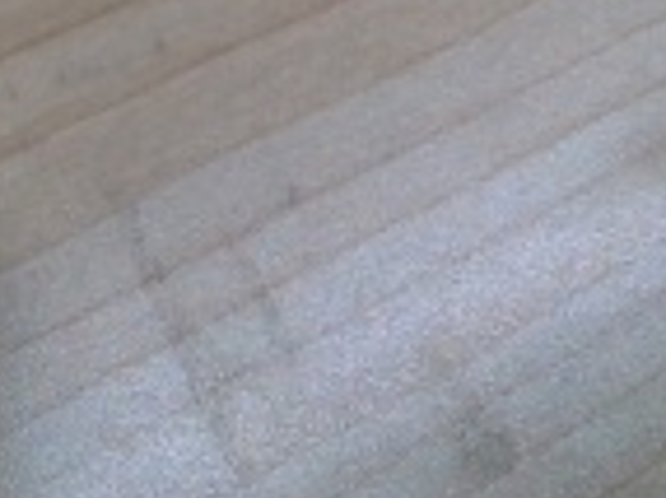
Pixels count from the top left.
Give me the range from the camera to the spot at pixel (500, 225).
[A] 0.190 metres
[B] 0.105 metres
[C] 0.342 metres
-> [B]
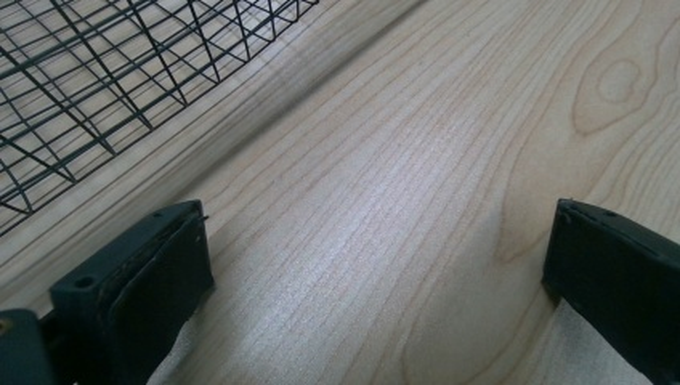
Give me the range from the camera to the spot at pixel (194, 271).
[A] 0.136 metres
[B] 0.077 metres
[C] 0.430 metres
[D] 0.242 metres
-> [B]
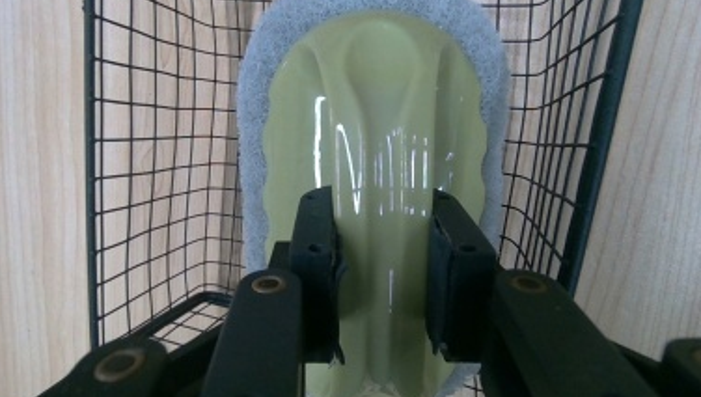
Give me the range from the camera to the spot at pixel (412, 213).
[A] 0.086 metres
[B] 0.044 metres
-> [A]
